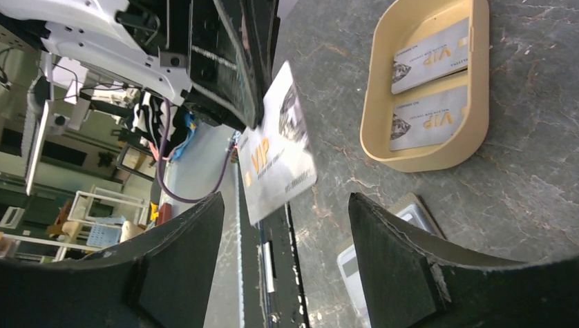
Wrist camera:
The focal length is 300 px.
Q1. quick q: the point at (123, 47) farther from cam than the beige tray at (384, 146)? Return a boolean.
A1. True

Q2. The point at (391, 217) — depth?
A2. 106 millimetres

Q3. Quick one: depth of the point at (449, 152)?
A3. 226 millimetres

